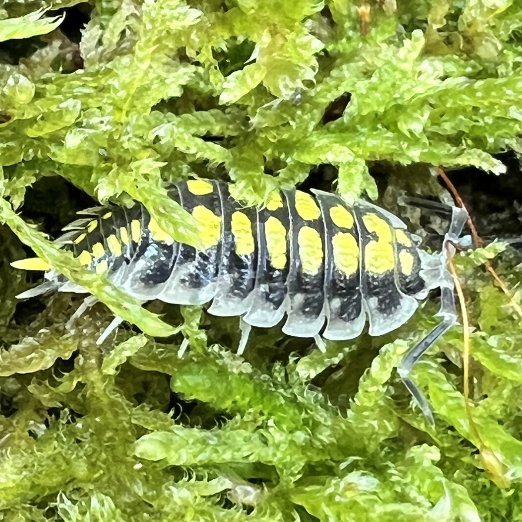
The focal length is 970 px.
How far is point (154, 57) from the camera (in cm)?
3.7
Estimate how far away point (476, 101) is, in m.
0.04
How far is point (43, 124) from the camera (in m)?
0.04
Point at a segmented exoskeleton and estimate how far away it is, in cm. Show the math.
Location: (272, 264)
Opposite edges: (15, 264), (450, 282)
Size in the image = √((450 − 15)² + (282 − 264)²) = 435 px
Physical size ≈ 1.8 cm
Distance from the camera = focal length × physical size / size in the image = 970 × 1.8 / 435 = 4.0 cm
